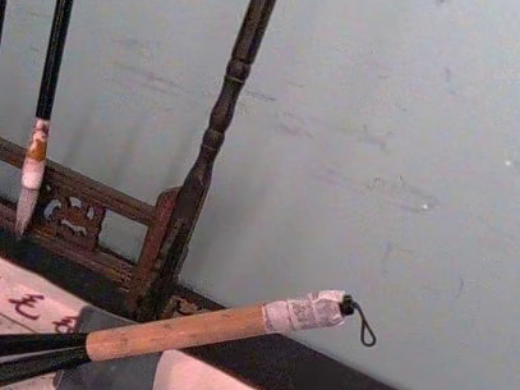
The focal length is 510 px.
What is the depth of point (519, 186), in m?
0.36
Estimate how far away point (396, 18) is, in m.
0.34
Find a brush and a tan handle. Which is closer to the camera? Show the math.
Brush: at (35, 155), depth ~ 30.4 cm
Tan handle: at (316, 310), depth ~ 20.1 cm
Depths: 20.1 < 30.4
Answer: tan handle
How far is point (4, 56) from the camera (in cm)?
43.6
